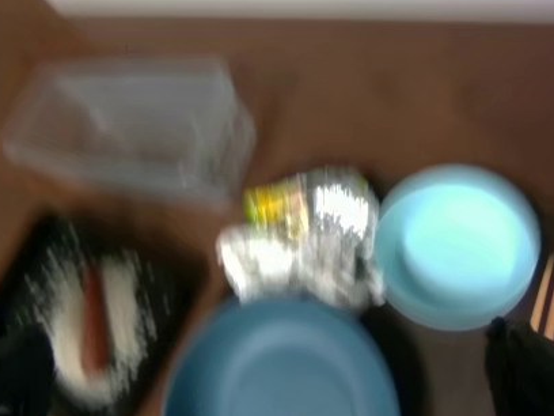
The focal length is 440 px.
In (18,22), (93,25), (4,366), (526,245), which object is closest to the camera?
(4,366)

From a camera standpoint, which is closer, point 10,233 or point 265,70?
point 265,70

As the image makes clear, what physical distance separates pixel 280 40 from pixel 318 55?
2.53 inches

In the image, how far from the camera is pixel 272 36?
0.564m

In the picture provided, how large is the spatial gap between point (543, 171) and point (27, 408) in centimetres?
41.0

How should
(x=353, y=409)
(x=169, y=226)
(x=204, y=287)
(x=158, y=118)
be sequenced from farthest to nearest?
(x=158, y=118) > (x=169, y=226) > (x=204, y=287) > (x=353, y=409)

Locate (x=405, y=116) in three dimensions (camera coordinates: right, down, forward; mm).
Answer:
(130, -93, 450)

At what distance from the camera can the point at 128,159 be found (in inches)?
22.73

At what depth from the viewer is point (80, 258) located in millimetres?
542

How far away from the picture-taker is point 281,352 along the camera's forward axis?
1.332 feet

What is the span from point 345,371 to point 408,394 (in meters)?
0.052

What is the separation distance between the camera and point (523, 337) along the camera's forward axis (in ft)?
0.282

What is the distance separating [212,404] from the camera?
40.6 centimetres

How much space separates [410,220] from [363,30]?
0.853 feet

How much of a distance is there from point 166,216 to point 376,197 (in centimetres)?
24.6

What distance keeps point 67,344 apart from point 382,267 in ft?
1.226

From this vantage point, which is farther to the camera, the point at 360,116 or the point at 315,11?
the point at 315,11

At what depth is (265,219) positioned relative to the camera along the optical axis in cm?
43.6

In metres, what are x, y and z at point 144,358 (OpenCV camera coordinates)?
(-0.139, 0.157, 0.459)

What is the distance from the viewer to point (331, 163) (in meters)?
0.461

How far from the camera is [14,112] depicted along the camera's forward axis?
28.87 inches

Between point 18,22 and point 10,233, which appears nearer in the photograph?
point 10,233

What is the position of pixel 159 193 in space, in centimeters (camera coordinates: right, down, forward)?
(-14.3, -1.8, 53.1)
